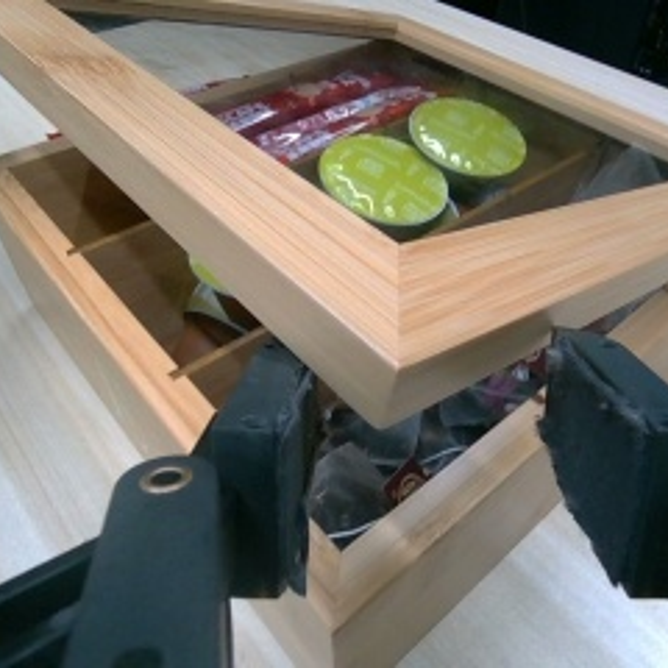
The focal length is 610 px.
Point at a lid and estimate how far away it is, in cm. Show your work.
Position in the image: (466, 134)
Edges: (409, 122), (525, 151)
Size in the image = √((525 - 409)² + (151 - 122)²) = 120 px
Real size ≈ 5.3 cm
Depth = focal length × real size / size in the image = 610 × 5.3 / 120 = 26.9 cm
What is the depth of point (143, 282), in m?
0.223
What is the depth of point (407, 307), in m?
0.089
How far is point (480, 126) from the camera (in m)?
0.271
